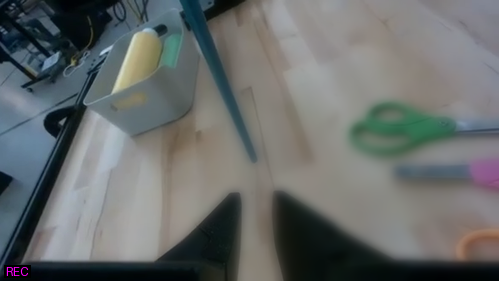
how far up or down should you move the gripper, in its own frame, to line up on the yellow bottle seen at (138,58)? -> Up 5 cm
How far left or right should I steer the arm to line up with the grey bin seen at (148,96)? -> Left 12 cm
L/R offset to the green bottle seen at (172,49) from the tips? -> Left 11 cm
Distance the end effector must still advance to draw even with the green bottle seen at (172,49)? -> 37 cm
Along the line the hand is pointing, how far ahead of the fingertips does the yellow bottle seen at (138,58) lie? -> 33 cm
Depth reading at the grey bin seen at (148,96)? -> 36 cm
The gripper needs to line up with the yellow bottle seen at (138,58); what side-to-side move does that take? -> Left 15 cm
